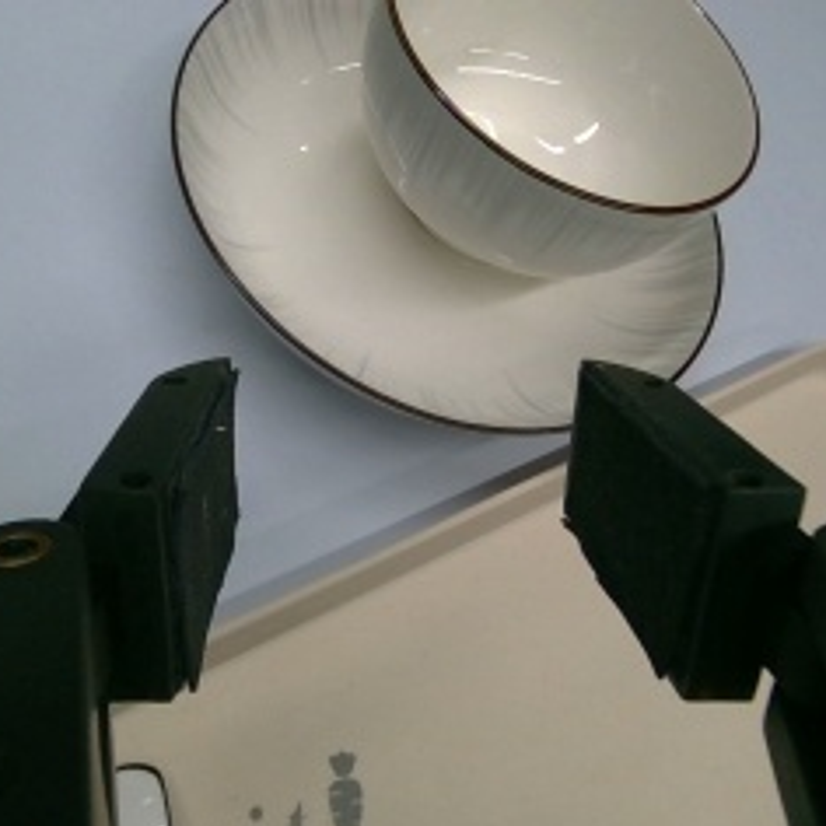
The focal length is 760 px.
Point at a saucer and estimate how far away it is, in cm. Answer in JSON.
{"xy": [460, 341], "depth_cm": 23.7}
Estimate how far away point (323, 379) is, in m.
0.225
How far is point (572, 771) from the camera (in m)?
0.196
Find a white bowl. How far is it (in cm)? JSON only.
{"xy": [561, 120], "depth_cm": 24.6}
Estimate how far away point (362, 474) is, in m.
0.217
